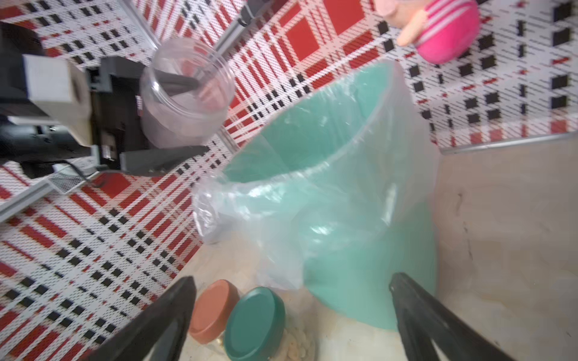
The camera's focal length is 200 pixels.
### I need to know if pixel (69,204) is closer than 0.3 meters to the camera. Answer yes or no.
No

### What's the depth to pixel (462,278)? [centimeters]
26.3 centimeters

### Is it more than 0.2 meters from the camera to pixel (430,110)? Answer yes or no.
Yes

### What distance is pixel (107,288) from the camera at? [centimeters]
62.5 centimeters

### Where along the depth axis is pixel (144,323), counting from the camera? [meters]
0.066 meters

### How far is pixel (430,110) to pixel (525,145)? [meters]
0.166 meters

